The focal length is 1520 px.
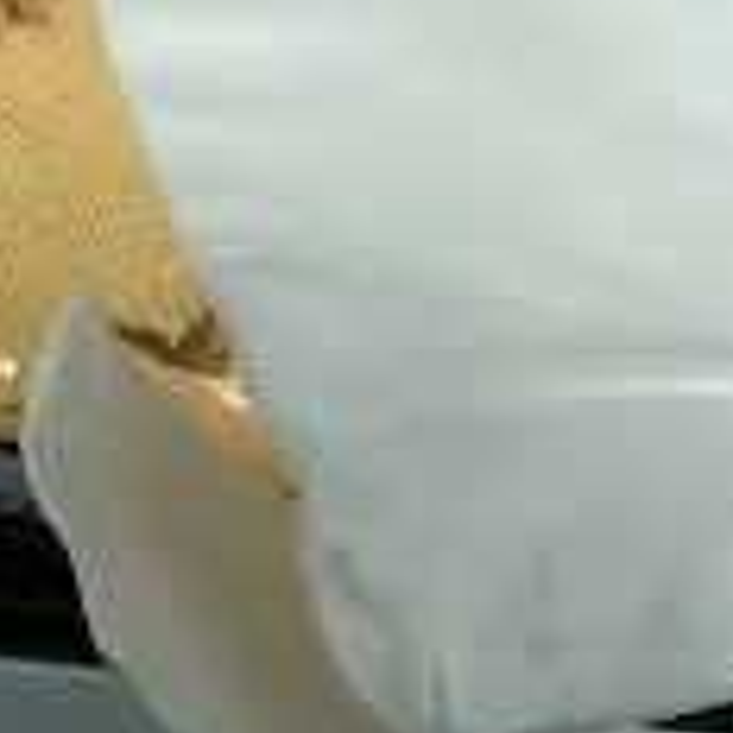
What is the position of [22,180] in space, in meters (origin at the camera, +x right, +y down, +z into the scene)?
(-0.058, -0.031, 0.266)

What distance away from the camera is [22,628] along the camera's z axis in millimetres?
295

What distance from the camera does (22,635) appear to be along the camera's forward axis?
0.29 metres

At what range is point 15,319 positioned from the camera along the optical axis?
27.4 centimetres

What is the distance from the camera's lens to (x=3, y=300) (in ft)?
0.89

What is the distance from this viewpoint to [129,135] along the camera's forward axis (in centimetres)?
26.9

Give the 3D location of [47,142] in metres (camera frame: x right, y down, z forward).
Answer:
(-0.054, -0.038, 0.265)

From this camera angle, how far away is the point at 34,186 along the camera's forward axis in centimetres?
26.7

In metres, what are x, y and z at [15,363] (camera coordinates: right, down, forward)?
(-0.063, 0.000, 0.277)

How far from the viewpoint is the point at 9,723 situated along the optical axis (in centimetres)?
30.0

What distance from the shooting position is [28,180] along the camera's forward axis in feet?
0.87

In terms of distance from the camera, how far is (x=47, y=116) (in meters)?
0.26
